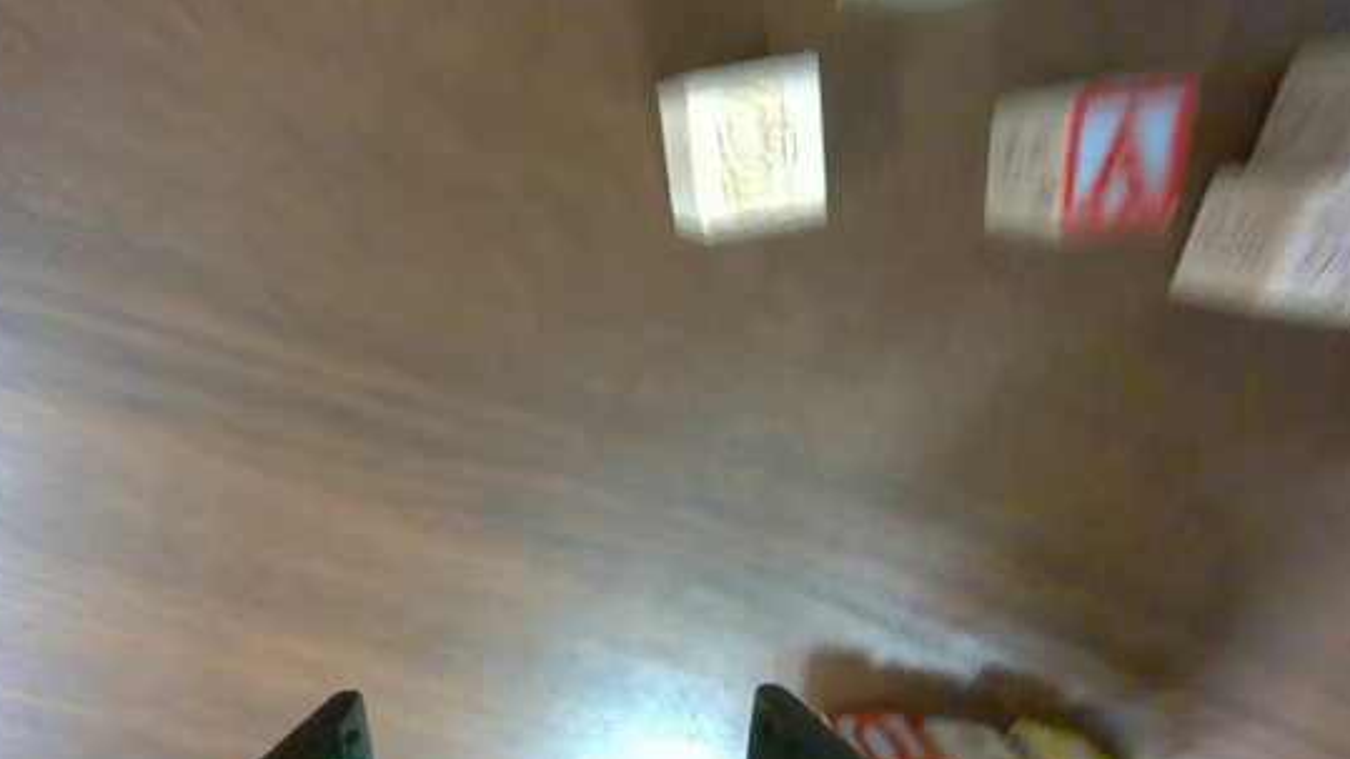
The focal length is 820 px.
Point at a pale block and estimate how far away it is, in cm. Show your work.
Position in the image: (1273, 264)
Opposite edges: (1265, 313), (1287, 177)
Size in the image = sqrt((1287 - 1265)^2 + (313 - 177)^2) = 138 px
Physical size: about 3.3 cm
Distance = focal length * physical size / size in the image = 820 * 3.3 / 138 = 19.6 cm
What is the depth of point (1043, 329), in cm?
23.2
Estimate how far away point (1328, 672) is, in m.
0.28
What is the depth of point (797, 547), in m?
0.25
